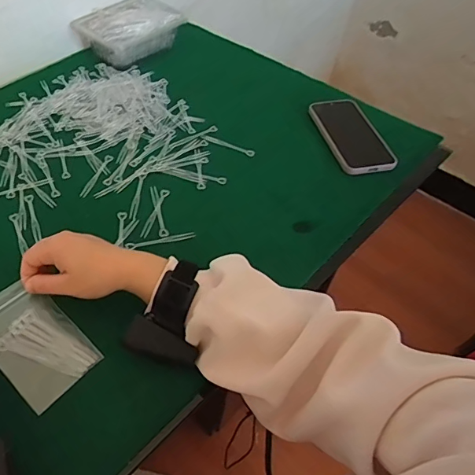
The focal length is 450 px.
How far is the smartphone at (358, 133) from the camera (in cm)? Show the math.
Opposite edges: (327, 100), (375, 173)
Physical size across the view ≈ 13.1 cm
Size in the image = √((375 - 327)² + (173 - 100)²) = 87 px
Distance from the camera = focal length × physical size / size in the image = 450 × 13.1 / 87 = 67.8 cm
